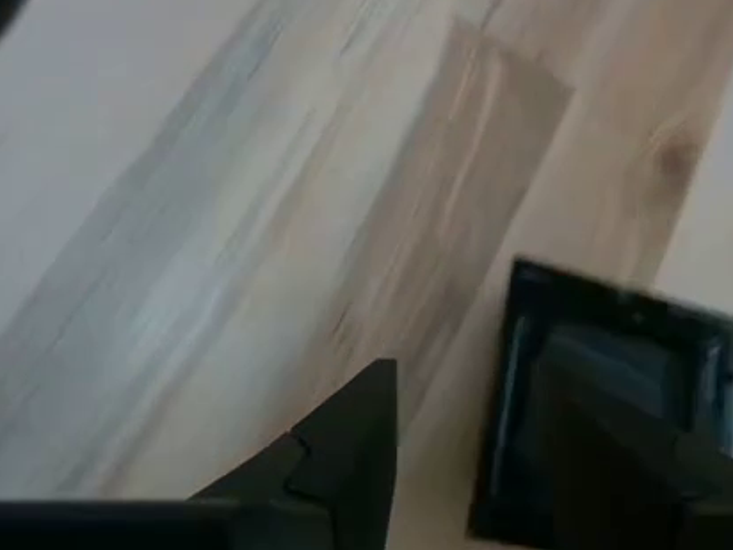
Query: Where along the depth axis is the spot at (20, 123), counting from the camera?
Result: 13.6 cm
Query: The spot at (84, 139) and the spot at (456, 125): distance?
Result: 9.0 cm
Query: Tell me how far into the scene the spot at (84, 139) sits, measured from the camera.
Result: 13.8 cm
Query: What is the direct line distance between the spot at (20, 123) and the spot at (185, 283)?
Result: 5.2 cm
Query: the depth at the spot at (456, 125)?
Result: 15.3 cm
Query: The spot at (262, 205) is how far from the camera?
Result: 14.0 cm
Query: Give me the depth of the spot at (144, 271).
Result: 13.2 cm
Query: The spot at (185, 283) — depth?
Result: 13.3 cm
